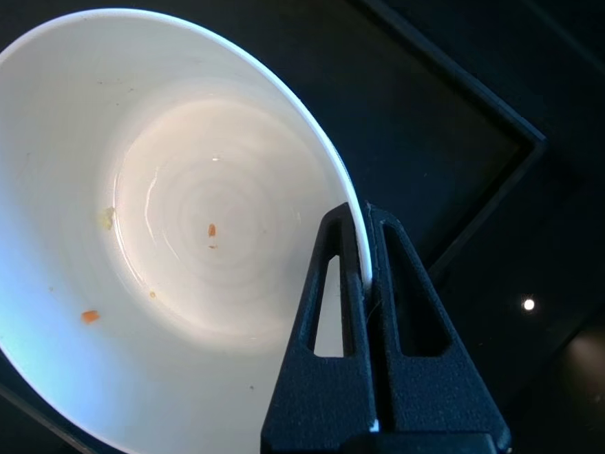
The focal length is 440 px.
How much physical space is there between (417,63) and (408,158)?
41 mm

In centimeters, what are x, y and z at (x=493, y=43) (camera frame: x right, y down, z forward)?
(8.6, -8.2, 19.6)

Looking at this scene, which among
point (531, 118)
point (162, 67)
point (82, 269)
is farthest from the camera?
point (531, 118)

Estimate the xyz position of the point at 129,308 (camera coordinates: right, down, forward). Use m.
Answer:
(-0.065, 0.031, 0.170)

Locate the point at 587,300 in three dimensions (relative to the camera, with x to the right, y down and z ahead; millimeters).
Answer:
(138, 35, 206)

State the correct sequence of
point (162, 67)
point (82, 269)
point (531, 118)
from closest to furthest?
point (162, 67), point (82, 269), point (531, 118)

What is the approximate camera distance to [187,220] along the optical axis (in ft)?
0.554

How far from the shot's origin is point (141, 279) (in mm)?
174

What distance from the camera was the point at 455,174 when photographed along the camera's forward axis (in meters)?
0.198

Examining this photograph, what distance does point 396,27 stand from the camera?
188 millimetres

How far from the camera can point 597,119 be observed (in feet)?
0.648

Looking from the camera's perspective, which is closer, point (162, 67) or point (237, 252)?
point (162, 67)

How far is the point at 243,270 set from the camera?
169mm

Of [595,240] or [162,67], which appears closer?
[162,67]

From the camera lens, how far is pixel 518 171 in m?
0.199

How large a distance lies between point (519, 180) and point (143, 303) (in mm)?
172

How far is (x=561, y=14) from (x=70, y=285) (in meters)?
0.232

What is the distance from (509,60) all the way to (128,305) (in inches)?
7.57

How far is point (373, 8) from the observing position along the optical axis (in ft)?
0.616

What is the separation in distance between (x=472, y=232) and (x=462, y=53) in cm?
8.1

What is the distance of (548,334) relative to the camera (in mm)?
209

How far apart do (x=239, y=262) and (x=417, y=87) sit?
0.108m

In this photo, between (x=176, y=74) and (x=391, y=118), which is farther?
(x=391, y=118)
